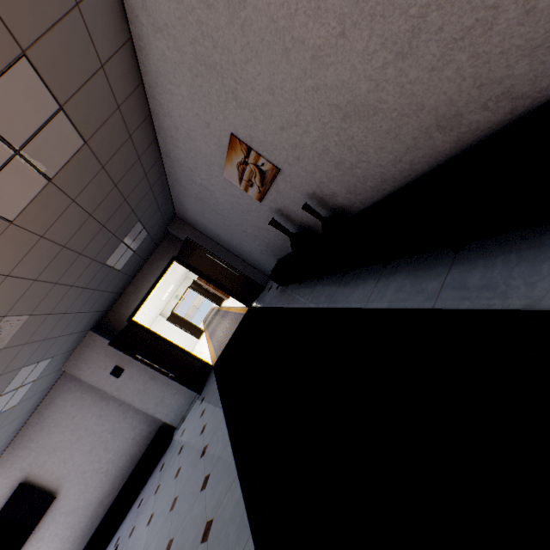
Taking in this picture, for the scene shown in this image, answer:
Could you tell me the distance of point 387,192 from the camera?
8.00 feet

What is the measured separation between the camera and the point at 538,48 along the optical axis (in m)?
1.20

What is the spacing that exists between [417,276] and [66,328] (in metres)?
5.84

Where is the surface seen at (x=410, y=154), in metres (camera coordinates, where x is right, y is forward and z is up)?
(0.97, 1.98, 0.87)

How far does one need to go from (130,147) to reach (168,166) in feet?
3.82

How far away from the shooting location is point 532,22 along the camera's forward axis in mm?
1143

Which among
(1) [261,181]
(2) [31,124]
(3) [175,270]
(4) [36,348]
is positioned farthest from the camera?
(3) [175,270]

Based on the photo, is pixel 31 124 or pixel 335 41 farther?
pixel 31 124

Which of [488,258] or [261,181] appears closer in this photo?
[488,258]

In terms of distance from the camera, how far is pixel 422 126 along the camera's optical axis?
5.78 feet

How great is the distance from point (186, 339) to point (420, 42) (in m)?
18.3

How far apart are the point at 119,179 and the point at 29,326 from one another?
2422 mm

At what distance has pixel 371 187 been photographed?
2.48 meters

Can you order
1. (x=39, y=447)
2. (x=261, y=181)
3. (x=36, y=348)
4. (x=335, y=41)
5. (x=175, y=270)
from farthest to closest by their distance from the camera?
(x=175, y=270) → (x=39, y=447) → (x=36, y=348) → (x=261, y=181) → (x=335, y=41)

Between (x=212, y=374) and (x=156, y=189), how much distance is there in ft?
14.9

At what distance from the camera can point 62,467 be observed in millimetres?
6320

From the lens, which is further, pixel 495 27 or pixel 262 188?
pixel 262 188

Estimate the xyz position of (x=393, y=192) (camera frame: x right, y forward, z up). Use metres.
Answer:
(1.03, 2.40, 0.72)

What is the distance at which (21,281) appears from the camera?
3.08m

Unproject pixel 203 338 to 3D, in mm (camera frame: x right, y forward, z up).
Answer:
(-4191, 16062, -3689)

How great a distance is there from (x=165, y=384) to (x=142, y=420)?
3.78 feet

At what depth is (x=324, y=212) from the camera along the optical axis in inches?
129

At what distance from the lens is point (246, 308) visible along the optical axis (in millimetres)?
8281
